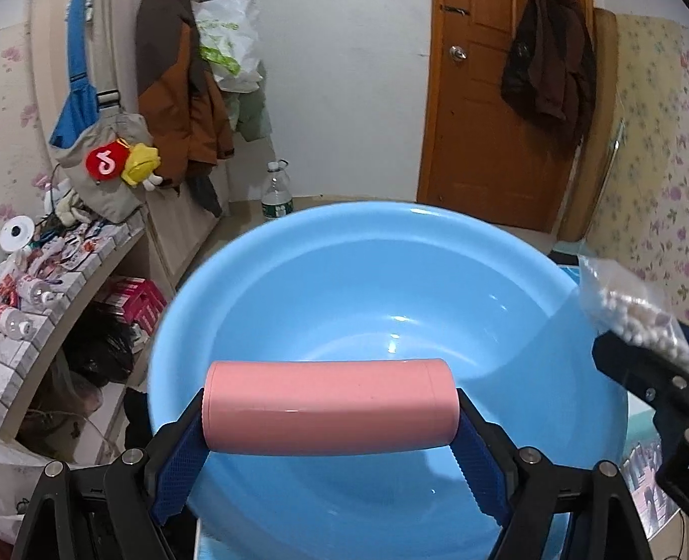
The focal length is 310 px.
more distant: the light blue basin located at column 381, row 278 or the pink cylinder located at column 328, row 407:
the light blue basin
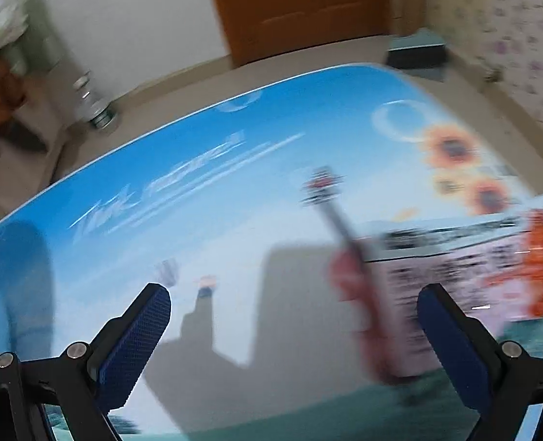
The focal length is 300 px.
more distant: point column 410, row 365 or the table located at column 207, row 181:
the table located at column 207, row 181
